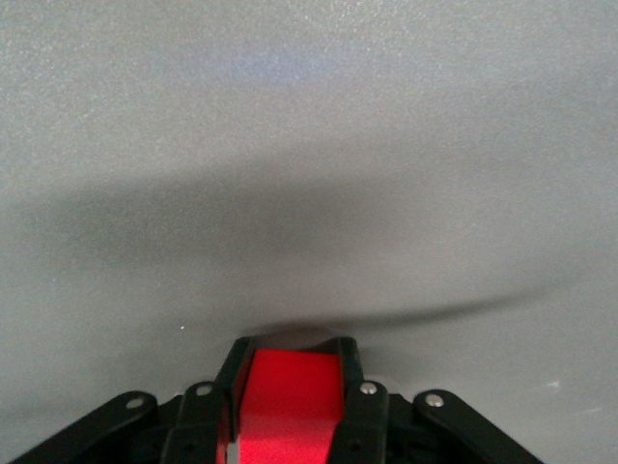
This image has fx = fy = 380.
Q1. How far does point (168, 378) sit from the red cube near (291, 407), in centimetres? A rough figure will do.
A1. 6 centimetres

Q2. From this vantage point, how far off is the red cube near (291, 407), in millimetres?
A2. 122 millimetres

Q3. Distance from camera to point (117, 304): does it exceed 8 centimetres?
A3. Yes

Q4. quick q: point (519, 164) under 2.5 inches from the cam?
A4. No

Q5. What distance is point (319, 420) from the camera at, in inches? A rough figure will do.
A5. 5 inches

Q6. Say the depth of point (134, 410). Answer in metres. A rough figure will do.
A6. 0.11 metres

